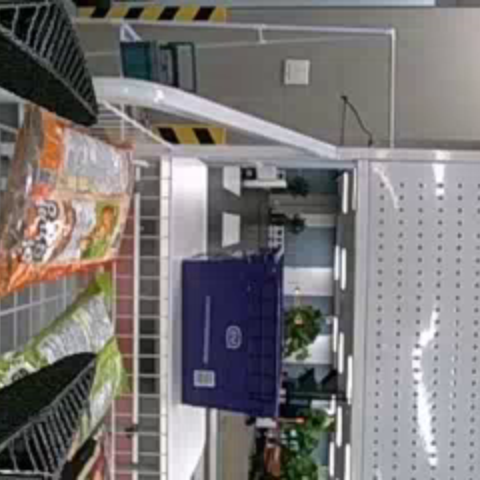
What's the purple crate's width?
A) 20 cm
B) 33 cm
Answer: B)
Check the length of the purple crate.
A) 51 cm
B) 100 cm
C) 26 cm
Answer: A)
